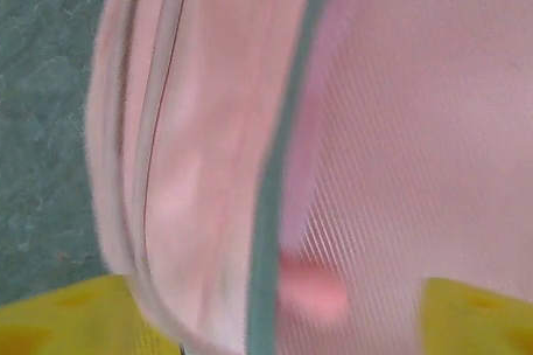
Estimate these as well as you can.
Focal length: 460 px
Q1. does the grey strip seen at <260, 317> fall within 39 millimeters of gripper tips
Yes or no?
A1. No.

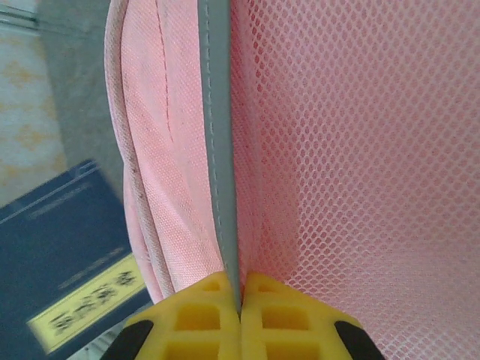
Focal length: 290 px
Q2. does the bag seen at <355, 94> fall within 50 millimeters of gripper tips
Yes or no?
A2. No.

